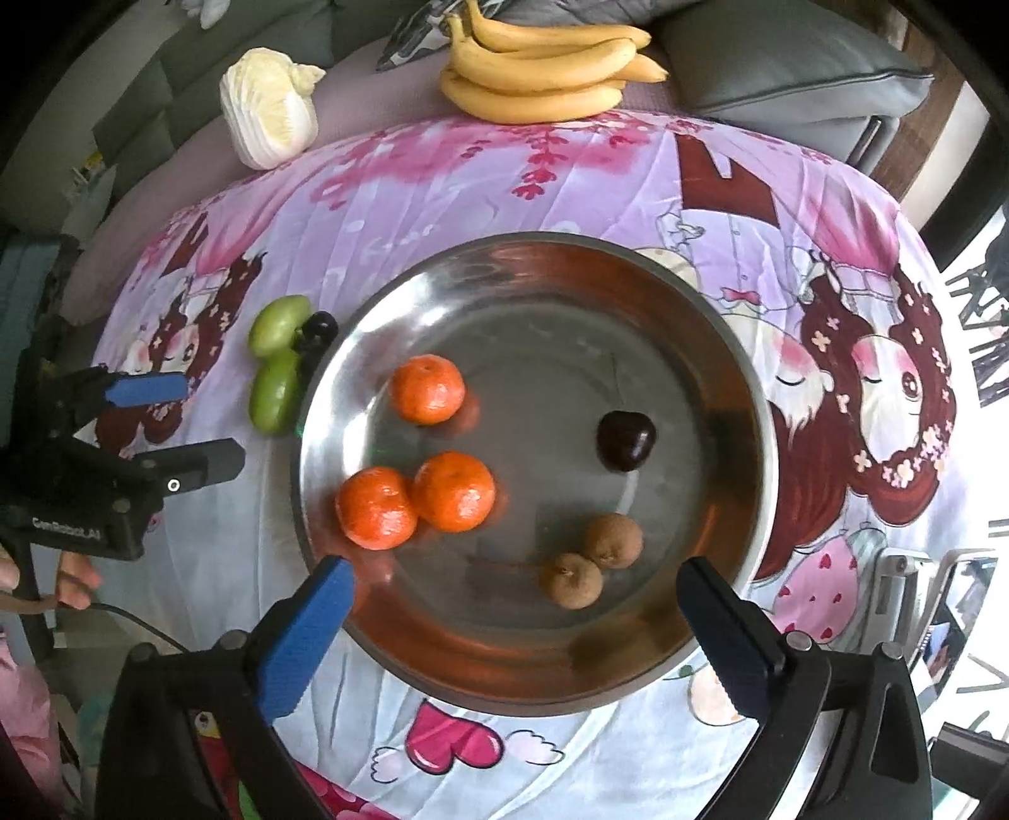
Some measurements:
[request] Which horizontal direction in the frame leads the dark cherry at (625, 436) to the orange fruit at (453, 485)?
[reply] left
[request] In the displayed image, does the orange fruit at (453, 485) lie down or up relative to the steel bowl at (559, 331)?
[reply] down
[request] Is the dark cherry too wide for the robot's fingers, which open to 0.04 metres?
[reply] nope
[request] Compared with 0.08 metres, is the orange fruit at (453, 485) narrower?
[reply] yep
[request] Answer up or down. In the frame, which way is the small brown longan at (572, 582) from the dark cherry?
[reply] down
